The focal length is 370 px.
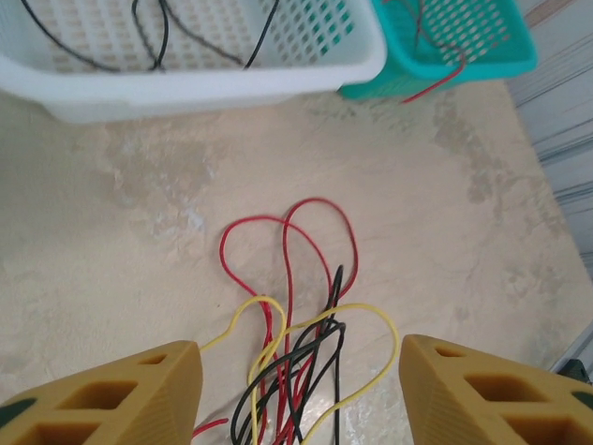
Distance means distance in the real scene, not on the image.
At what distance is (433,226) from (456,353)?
14.28 inches

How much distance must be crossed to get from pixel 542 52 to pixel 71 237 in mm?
733

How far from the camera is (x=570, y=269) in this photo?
1.811 ft

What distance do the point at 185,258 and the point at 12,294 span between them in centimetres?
10.5

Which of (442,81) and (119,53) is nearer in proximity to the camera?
(119,53)

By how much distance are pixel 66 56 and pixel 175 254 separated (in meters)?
0.162

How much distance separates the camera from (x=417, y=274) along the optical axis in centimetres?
38.7

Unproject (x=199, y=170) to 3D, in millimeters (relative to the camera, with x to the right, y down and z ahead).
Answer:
(-79, -42, 294)

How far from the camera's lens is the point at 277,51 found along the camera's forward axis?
0.343 meters

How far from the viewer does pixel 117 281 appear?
245mm

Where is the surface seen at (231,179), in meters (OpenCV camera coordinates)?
(-0.054, -0.036, 0.307)

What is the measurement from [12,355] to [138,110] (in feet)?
0.559

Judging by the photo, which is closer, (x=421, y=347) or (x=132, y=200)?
(x=421, y=347)

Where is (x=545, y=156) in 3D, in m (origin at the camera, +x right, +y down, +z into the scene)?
(0.441, -0.116, 0.641)

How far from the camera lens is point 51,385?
0.228 ft

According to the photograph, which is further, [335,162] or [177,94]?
[335,162]

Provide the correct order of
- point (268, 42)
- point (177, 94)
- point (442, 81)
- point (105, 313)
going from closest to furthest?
point (177, 94) → point (105, 313) → point (442, 81) → point (268, 42)

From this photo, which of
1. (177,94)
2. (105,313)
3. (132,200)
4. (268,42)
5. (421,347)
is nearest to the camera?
(421,347)

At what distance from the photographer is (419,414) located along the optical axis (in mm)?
80

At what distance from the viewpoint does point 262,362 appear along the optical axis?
27.3cm

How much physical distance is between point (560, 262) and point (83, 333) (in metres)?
0.615

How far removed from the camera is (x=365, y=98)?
16.37 inches

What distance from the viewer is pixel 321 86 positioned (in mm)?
243
